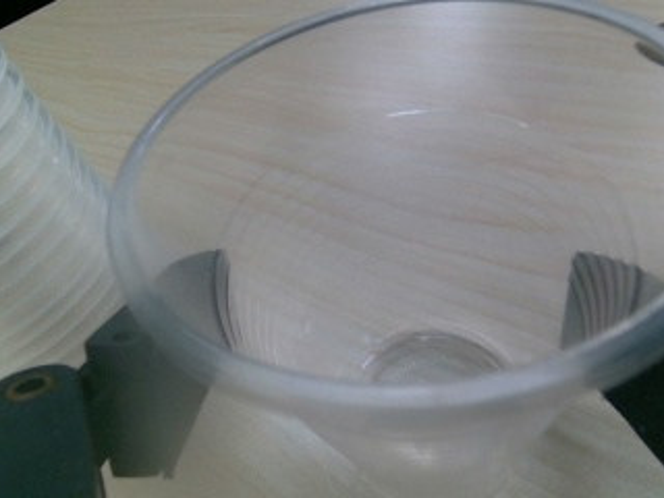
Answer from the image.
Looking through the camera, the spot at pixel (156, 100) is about 27.5cm away.
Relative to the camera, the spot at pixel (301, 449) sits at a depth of 11.0cm.
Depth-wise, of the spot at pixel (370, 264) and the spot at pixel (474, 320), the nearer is the spot at pixel (474, 320).
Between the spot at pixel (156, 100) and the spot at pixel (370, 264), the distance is 19.2cm.
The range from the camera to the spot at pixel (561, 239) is 14.3cm.
